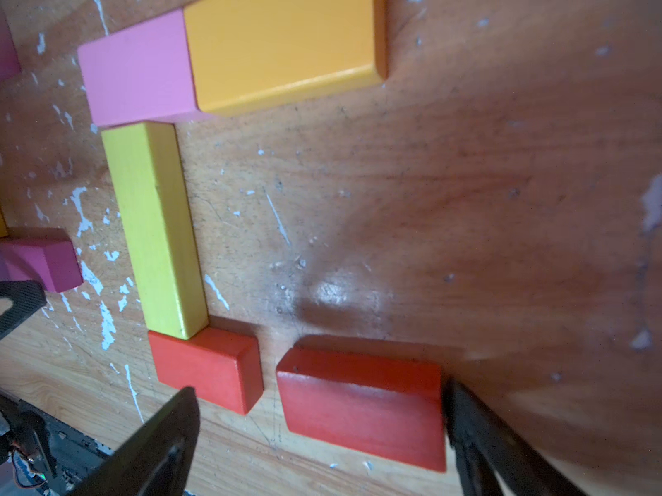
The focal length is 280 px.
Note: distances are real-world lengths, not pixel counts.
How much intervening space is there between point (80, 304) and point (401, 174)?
0.776 ft

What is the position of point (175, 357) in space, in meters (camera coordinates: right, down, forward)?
(-0.077, 0.051, 0.137)

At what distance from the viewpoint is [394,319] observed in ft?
0.338

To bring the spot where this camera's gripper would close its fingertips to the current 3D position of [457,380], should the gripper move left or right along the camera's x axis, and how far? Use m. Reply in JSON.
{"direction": "right", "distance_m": 0.046}

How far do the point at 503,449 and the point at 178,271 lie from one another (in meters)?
0.129

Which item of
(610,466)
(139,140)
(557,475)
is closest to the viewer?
(557,475)

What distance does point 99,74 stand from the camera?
10.9cm

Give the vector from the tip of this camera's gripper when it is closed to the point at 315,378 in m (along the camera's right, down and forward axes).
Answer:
(-0.004, -0.004, 0.008)

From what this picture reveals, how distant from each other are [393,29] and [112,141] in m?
0.121

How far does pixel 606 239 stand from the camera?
0.243 ft

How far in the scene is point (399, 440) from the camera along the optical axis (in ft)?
0.316

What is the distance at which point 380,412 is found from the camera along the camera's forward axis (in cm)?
9.6

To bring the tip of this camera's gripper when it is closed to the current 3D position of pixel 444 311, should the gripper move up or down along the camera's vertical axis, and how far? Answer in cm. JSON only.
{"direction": "up", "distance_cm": 2.9}

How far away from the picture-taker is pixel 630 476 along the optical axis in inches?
3.39

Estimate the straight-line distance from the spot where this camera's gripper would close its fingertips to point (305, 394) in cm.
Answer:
1.4

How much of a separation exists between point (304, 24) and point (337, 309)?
88mm

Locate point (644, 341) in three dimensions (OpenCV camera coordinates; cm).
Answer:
(8.3, 2.3, 7.6)

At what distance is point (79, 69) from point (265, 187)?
123 millimetres

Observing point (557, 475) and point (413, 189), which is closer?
point (557, 475)

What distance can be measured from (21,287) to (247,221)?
16.3cm

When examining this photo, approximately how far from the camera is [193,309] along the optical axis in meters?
0.134

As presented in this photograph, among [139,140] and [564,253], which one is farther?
[139,140]

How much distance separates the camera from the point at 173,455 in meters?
0.082

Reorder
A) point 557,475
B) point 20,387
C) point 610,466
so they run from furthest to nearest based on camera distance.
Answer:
point 20,387, point 610,466, point 557,475

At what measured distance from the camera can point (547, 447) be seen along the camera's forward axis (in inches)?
3.66

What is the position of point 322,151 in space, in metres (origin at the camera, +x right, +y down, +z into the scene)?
(-0.003, -0.032, 0.098)
